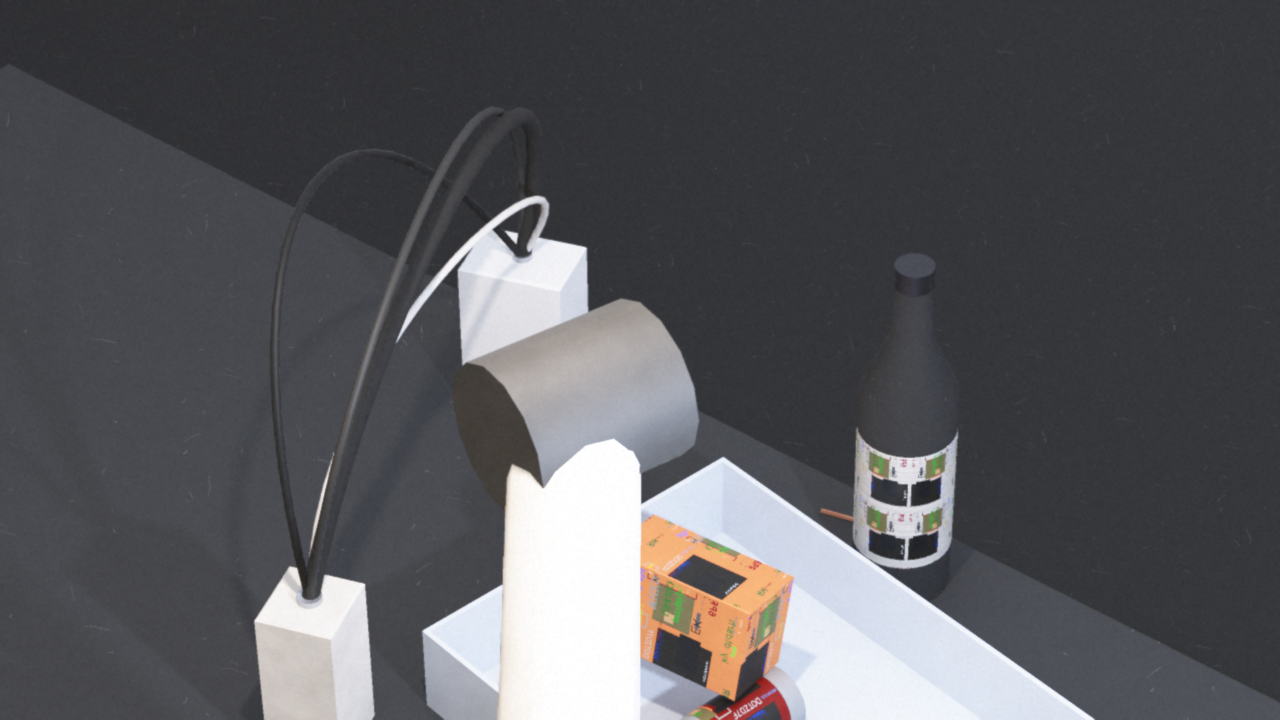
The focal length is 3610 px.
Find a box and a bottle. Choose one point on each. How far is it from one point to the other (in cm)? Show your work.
Box: at (708, 609), depth ≈ 259.8 cm
Bottle: at (907, 442), depth ≈ 268.7 cm
Offset in the image plane ≈ 19.1 cm
Depth offset = 268.7 - 259.8 = 8.9 cm
Straight-line distance = sqrt(offset in the image plane^2 + depth offset^2) = sqrt(19.1^2 + 8.9^2) = 21.1 cm
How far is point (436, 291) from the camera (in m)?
3.11
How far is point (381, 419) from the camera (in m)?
2.98
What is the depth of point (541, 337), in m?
1.98
